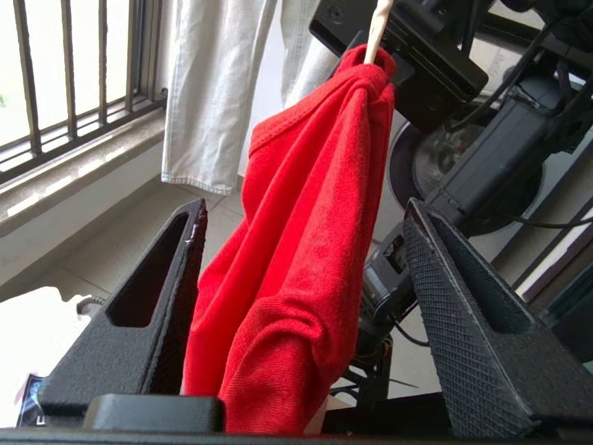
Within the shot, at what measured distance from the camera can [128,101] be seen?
134.3cm

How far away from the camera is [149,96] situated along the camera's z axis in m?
1.432

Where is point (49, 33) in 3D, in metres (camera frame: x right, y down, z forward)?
(-0.635, -0.486, 0.990)

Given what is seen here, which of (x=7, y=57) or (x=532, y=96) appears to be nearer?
(x=532, y=96)

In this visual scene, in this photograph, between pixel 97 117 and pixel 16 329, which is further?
pixel 97 117

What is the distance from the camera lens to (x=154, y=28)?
1298mm

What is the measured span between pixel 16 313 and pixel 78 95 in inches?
29.31

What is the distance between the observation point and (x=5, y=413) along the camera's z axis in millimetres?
548

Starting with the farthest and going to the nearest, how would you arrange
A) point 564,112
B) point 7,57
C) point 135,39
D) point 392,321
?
point 135,39, point 7,57, point 392,321, point 564,112

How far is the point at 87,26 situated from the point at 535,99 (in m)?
1.154

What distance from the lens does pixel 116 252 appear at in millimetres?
1277

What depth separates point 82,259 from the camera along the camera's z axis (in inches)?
48.16

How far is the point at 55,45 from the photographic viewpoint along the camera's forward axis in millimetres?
1020

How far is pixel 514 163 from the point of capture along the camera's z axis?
1.345 ft

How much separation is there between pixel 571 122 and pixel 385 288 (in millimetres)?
277

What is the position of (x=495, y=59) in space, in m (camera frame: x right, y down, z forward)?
(0.565, -0.467, 1.186)

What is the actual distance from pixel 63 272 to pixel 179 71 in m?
0.731

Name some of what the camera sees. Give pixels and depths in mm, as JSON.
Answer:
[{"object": "pale garment", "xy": [220, 93], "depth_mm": 851}]
